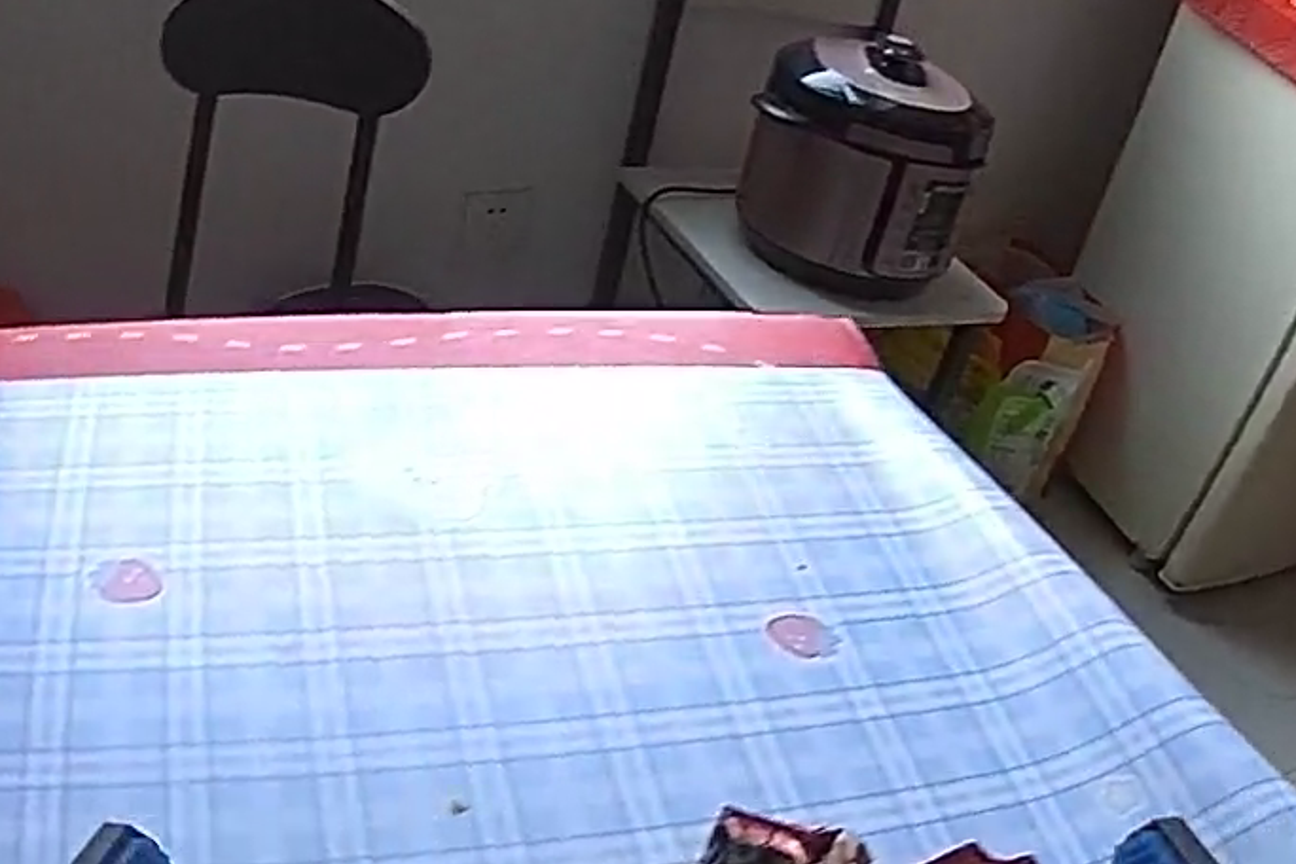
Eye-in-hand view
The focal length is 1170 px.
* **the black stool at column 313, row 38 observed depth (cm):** 91.2
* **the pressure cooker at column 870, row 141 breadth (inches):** 10.0
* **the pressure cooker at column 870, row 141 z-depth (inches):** 47.3
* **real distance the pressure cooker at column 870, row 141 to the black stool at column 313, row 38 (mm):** 599
